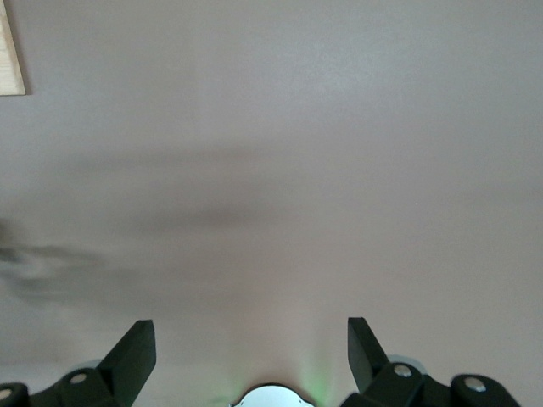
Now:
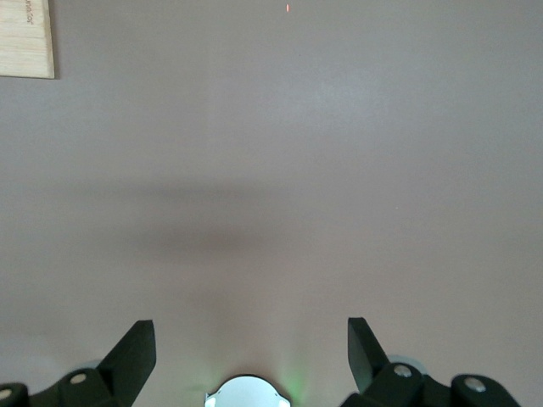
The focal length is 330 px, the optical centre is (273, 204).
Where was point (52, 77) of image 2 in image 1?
[22, 93]
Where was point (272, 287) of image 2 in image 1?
[288, 296]
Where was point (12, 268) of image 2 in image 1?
[13, 299]
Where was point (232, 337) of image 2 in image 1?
[251, 348]
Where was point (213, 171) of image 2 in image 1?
[213, 181]
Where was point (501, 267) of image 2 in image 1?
[531, 256]
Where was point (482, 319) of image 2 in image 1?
[511, 310]
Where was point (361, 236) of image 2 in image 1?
[379, 236]
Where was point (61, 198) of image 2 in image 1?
[53, 224]
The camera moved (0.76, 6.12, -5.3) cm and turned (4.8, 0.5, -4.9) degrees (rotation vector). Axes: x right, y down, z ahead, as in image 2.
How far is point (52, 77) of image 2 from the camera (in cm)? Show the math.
Same point in image 1: (22, 93)
Lens distortion: small
With the camera's turn undone = (22, 93) rotated by (-4.8, -0.5, 4.9) degrees = (33, 102)
Shift in y = 102 - 77 = 25 px
Pixels from centre = 102 - 204 = -102 px
Depth = (focal length × move down - pixels from centre × move ahead) / shift = (330 × 6.12 - (-102) × (-5.3)) / 25 = (2019.6 - 540.6) / 25 = 1479 / 25 = 59.2 cm
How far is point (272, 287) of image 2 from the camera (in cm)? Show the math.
Same point in image 1: (288, 296)
Lens distortion: small
With the camera's turn undone = (288, 296) rotated by (-4.8, -0.5, 4.9) degrees = (276, 327)
Shift in y = 327 - 287 = 40 px
Pixels from centre = 327 - 204 = 123 px
Depth = (focal length × move down - pixels from centre × move ahead) / shift = (330 × 6.12 - 123 × (-5.3)) / 40 = (2019.6 - (-651.9)) / 40 = 2671.5 / 40 = 66.8 cm
